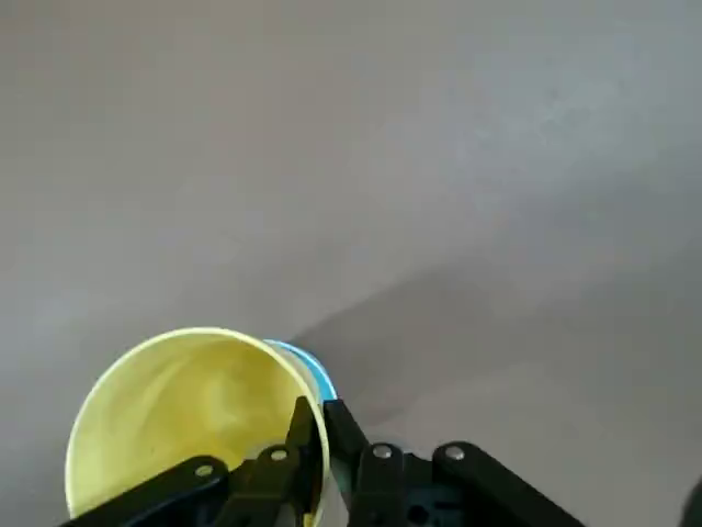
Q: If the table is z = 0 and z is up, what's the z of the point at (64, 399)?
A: approx. 0.0 centimeters
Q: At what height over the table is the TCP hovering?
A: approx. 12.7 centimeters
